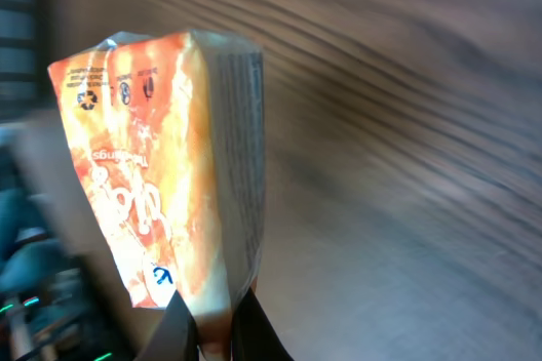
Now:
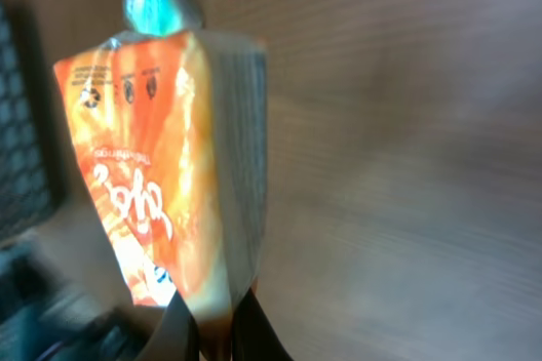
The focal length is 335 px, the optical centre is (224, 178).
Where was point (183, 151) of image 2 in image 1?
moved
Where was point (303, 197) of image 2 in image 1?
[536, 297]
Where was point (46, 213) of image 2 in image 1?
[36, 108]
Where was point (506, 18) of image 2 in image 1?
out of view
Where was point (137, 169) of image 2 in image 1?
moved
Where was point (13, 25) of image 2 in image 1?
out of view
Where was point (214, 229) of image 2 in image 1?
moved
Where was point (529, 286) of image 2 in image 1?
out of view
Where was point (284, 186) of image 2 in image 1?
[488, 248]
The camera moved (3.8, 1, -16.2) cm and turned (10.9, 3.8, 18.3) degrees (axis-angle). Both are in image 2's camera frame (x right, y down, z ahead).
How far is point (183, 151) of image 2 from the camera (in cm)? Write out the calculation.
Same point in image 1: it moved, so can't triangulate
Estimated depth: about 6.3 cm
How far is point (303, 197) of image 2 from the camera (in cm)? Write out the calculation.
Same point in image 1: (536, 297)
Lens distortion: small
Corrected for the turn = (536, 297) rotated by (-10.9, -3.8, -18.3) degrees = (544, 259)
Parallax in x = 544 - 303 = 241 px
Pixels from centre = 544 - 224 = 320 px
Depth = (focal length * move right - pixels from centre * move ahead) / parallax = (335 * 3.8 - 320 * (-16.2)) / 241 = (1273 - (-5184)) / 241 = 6457 / 241 = 26.8 cm
